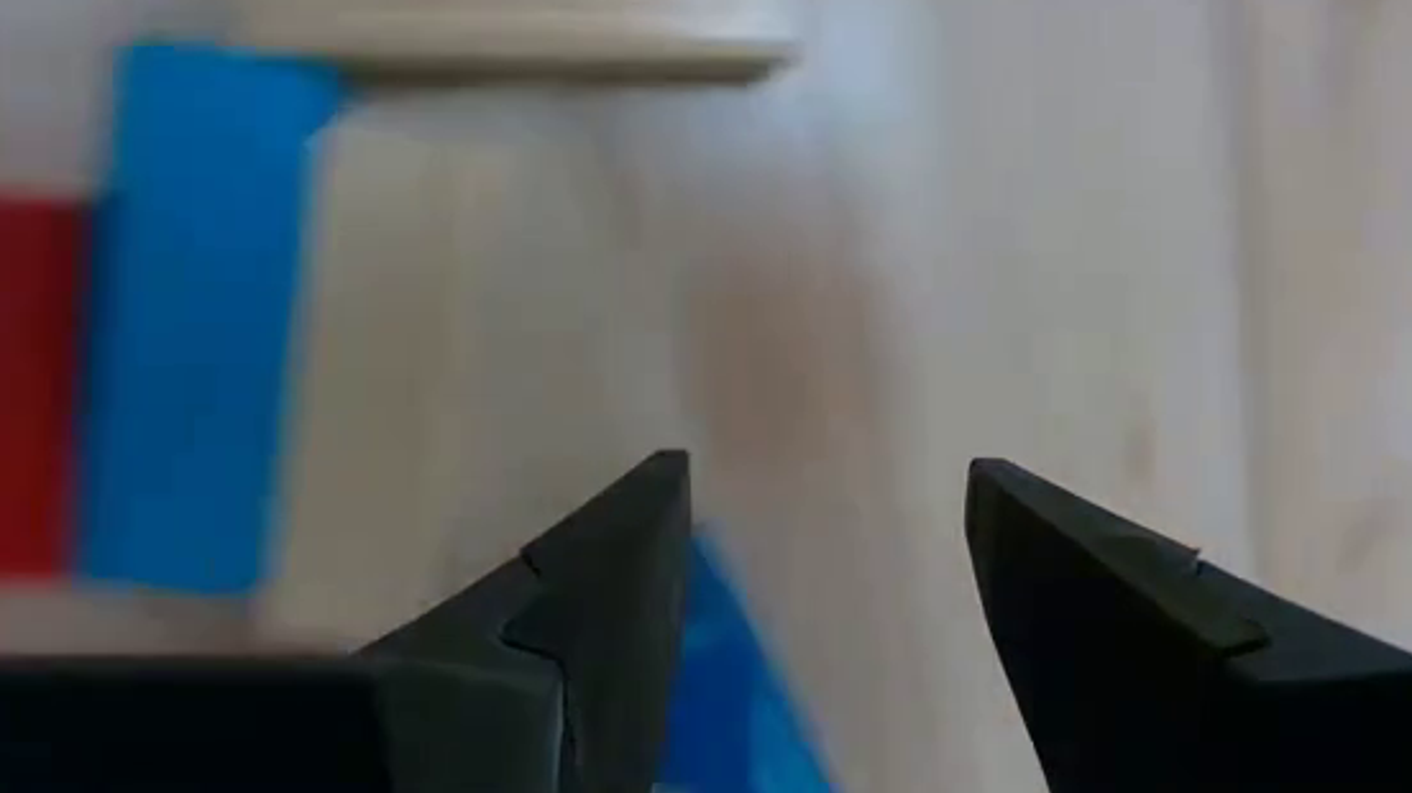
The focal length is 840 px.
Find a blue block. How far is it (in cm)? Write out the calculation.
Position in the image: (193, 310)
Endpoints: (150, 585), (232, 51)
Apparent size = sqrt((232 - 150)^2 + (585 - 51)^2) = 540 px
True size ≈ 7.5 cm
Distance from the camera = focal length * true size / apparent size = 840 * 7.5 / 540 = 11.7 cm
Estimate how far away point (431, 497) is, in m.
0.136
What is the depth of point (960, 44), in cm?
14.1
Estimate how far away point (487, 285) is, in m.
0.133
